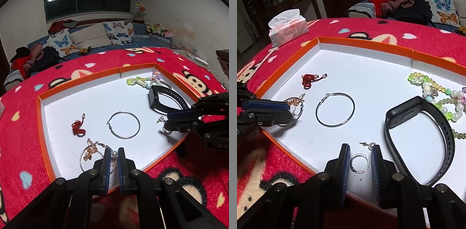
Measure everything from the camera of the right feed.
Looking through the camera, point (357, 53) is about 234 millimeters away.
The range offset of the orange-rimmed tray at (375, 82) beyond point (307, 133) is 26 millimeters.
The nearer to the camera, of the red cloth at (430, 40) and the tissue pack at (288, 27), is the red cloth.
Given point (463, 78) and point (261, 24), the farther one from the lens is point (261, 24).
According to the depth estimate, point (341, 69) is 221 millimeters from the camera.
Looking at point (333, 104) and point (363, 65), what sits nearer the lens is point (333, 104).
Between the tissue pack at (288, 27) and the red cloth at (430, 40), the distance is 378 millimeters.
